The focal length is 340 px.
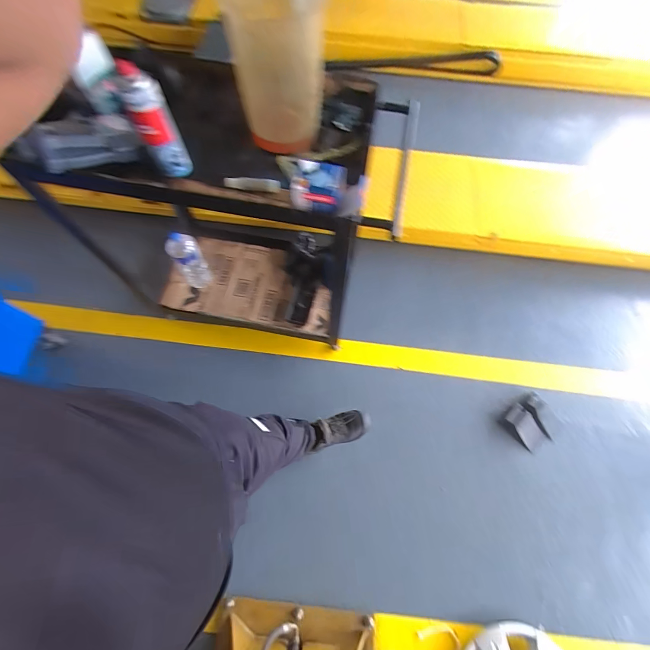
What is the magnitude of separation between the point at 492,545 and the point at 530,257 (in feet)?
4.132

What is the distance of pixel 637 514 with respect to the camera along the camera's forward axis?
123.2 centimetres

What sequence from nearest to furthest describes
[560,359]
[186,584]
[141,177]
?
1. [186,584]
2. [141,177]
3. [560,359]

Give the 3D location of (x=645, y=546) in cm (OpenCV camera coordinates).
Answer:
(112.1, 77.6, 118.7)

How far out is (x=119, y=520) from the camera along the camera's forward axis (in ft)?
0.889

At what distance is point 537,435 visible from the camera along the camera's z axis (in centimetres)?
132.4

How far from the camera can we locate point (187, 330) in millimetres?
1549

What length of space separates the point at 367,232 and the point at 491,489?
118.4cm

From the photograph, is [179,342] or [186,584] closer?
[186,584]

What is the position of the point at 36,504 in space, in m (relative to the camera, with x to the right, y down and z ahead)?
(-0.185, 0.115, 0.218)

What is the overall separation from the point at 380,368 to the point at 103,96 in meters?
1.231

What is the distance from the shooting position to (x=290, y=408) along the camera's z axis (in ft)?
4.733

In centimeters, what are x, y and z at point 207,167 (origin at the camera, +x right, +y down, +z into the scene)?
(-30.8, -41.2, 88.4)

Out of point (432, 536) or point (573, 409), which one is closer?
point (432, 536)

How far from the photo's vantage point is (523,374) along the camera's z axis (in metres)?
1.419

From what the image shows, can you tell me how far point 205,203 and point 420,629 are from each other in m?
1.412

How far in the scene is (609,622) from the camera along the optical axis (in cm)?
105.9

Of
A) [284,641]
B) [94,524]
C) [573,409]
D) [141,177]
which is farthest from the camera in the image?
[573,409]

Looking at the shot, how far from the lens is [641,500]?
126.2cm

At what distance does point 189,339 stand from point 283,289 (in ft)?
1.599

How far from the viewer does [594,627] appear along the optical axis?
105.3 centimetres

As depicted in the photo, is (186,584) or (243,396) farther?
(243,396)

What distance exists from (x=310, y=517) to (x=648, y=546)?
119.6 cm
